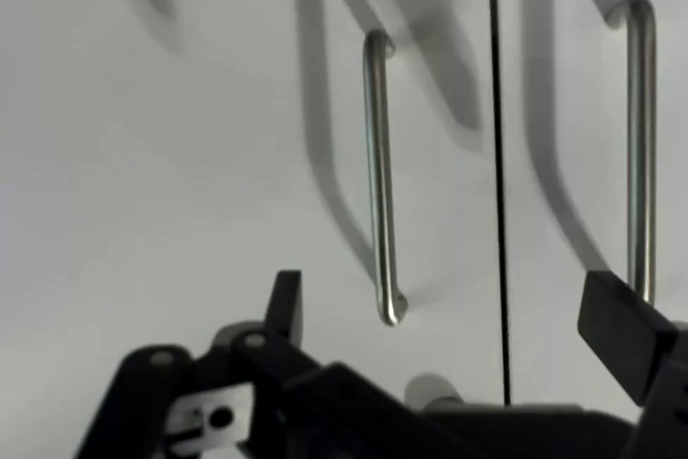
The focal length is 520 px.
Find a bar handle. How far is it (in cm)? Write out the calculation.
Position in the image: (378, 44)
Edges: (377, 30), (392, 326)
Apparent size = √((392 - 377)² + (326 - 30)²) = 296 px
Actual size ≈ 11.1 cm
Depth = focal length · actual size / apparent size = 520 · 11.1 / 296 = 19.5 cm
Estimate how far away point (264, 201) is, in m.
0.222
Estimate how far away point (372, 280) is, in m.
0.220
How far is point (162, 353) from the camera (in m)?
0.109
